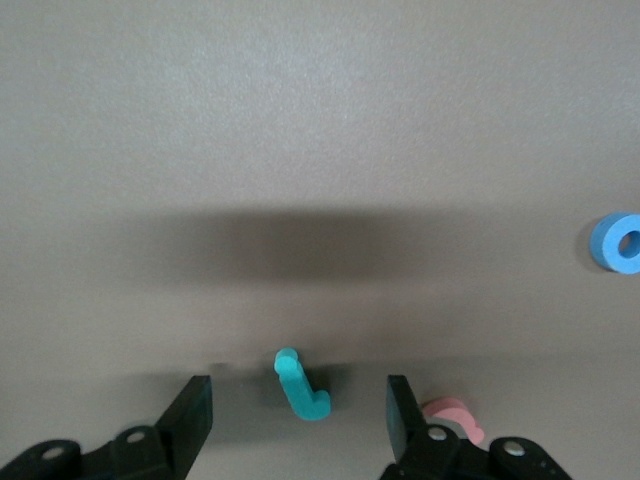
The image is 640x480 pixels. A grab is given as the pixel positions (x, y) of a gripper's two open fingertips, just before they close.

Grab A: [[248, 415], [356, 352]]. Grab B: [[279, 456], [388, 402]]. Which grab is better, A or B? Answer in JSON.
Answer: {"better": "A", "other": "misses"}

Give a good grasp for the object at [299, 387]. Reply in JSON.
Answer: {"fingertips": [[264, 405], [335, 360]]}

